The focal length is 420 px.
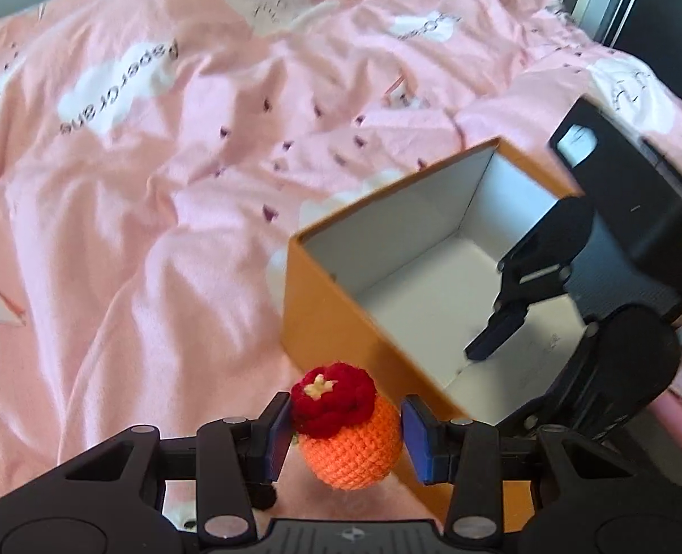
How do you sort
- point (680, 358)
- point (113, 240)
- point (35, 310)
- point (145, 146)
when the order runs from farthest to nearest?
1. point (145, 146)
2. point (113, 240)
3. point (35, 310)
4. point (680, 358)

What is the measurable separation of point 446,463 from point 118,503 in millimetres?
78

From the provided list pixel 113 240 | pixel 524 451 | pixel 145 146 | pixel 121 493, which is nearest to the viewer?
pixel 121 493

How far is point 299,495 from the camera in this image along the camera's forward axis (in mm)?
237

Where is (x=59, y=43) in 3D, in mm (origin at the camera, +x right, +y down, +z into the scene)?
(-366, -310, 397)

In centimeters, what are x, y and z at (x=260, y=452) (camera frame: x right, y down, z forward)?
(-2.0, 4.4, 9.8)

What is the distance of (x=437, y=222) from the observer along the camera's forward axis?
1.160 feet

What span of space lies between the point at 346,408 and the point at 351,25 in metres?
0.661

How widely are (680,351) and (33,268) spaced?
1.388 feet

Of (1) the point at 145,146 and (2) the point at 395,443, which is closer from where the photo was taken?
(2) the point at 395,443

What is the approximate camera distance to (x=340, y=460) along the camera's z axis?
5.30 inches

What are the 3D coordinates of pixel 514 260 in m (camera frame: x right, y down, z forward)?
(0.111, -0.012, 0.257)

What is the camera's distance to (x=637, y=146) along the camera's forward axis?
0.398 ft

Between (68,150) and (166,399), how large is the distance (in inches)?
12.29

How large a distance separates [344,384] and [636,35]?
2164 mm

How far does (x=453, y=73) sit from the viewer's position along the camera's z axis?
533 millimetres

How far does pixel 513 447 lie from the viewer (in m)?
0.091

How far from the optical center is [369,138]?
41.9 centimetres

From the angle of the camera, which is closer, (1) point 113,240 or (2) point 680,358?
(2) point 680,358

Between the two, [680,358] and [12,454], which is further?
[12,454]

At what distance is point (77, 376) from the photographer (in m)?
0.231

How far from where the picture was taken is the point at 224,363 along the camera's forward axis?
0.271 m

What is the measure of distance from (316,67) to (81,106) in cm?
29.0
